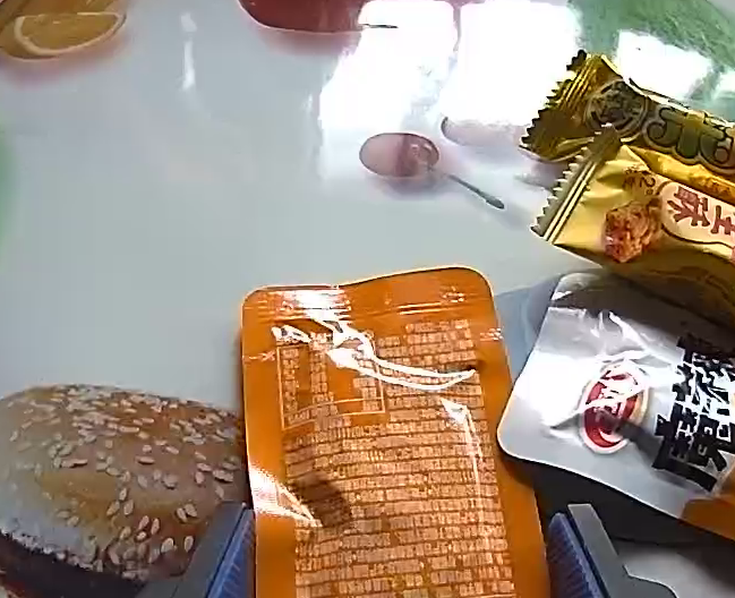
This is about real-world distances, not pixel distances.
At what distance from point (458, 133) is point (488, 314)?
6.5 cm

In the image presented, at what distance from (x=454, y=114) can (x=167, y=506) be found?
13.1cm

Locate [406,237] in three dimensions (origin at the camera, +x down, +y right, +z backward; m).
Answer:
(-0.015, 0.009, -0.166)

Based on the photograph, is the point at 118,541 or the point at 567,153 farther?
the point at 567,153

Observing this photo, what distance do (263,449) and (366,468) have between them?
2.0 centimetres

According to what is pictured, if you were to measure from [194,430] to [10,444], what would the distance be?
0.141 ft

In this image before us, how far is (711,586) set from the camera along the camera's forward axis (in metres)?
0.113

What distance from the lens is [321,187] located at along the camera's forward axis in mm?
177

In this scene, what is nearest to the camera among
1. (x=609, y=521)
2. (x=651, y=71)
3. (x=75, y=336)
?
(x=609, y=521)

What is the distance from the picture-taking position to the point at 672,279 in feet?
0.471

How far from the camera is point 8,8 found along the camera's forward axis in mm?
252

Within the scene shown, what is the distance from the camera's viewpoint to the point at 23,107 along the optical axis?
0.678ft

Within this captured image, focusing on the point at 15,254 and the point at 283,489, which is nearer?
the point at 283,489

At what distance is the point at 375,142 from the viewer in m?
0.187

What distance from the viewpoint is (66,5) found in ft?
0.813

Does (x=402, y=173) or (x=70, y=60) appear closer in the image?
(x=402, y=173)

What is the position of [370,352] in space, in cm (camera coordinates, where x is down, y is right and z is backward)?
(1.1, 0.1, -14.2)

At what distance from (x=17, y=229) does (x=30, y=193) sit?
14 mm

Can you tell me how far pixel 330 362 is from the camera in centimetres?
14.0

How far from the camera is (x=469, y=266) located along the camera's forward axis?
160mm

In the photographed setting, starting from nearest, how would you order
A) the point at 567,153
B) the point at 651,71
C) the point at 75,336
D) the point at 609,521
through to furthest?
the point at 609,521, the point at 75,336, the point at 567,153, the point at 651,71

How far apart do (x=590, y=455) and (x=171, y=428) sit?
0.275 feet

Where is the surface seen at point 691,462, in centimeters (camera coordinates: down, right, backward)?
(3.0, 6.1, -11.9)
